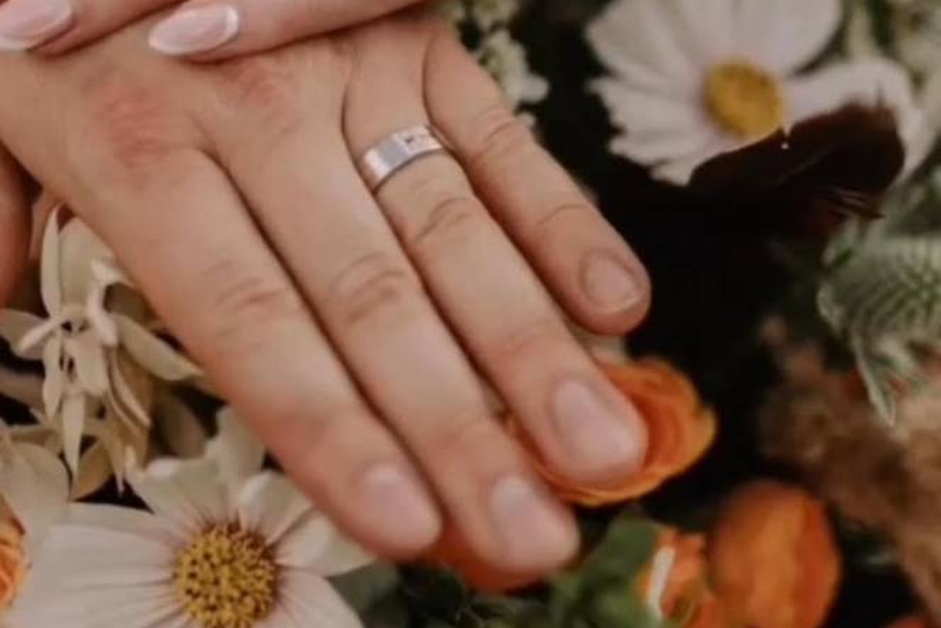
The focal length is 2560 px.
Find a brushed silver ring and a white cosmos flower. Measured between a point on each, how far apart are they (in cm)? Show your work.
Brushed silver ring: pixel (397, 153), depth ~ 53.6 cm
White cosmos flower: pixel (729, 57), depth ~ 54.5 cm
Difference in the image plane ~ 7.4 cm
Depth difference = 54.5 - 53.6 = 0.9 cm
Straight-line distance = sqrt(difference in the image plane**2 + depth difference**2) = sqrt(7.4**2 + 0.9**2) = 7.5 cm
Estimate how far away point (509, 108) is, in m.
0.541
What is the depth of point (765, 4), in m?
0.555
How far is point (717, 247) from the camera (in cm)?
51.2
